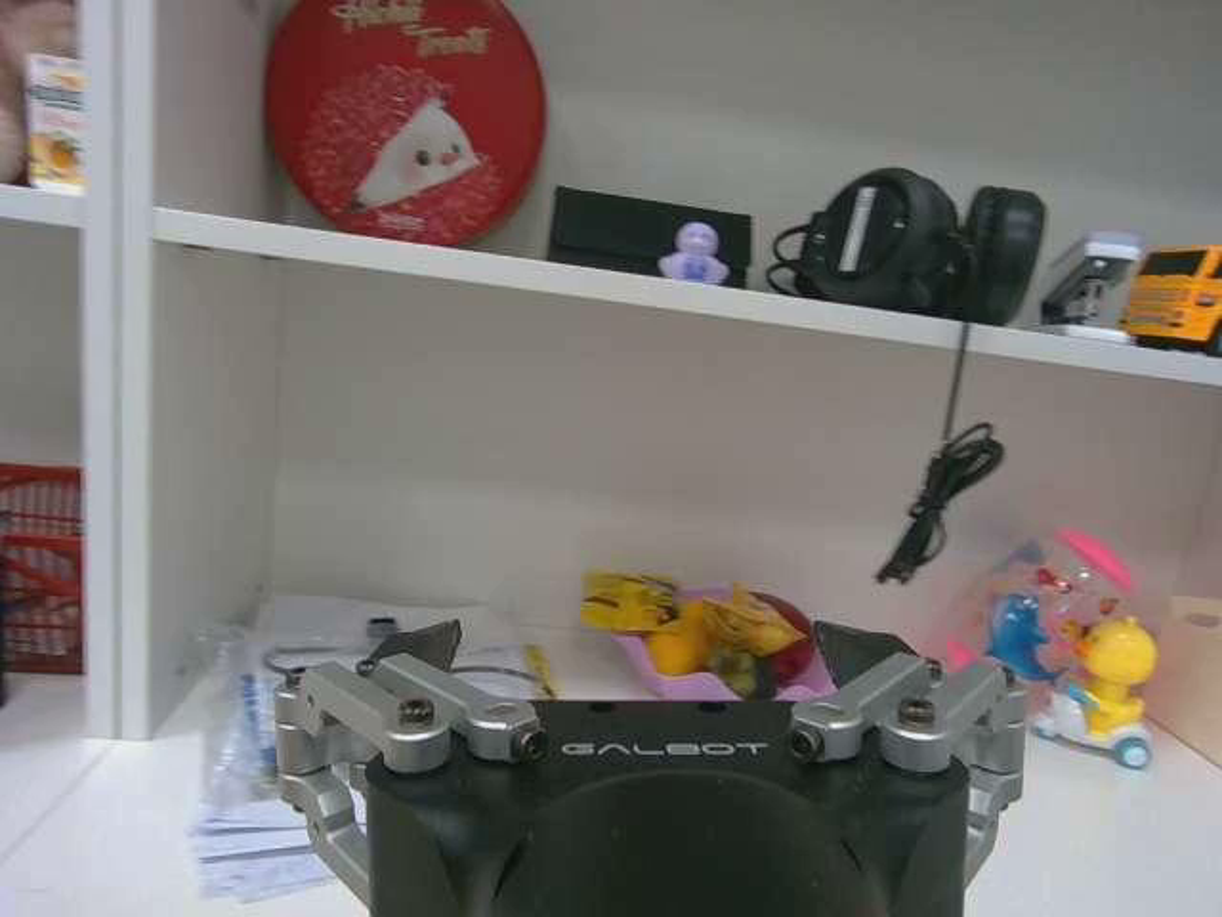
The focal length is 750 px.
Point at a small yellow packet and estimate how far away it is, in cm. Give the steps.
Position in the image: (621, 602)
Opposite edges: (584, 599), (677, 606)
Span in the image = sqrt((677 - 584)**2 + (606 - 599)**2) = 93 px
Real span ~ 8.2 cm
Distance = focal length * real span / span in the image = 750 * 8.2 / 93 = 66.1 cm
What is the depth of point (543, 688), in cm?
59.3
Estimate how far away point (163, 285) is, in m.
0.454
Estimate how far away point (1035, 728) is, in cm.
66.7
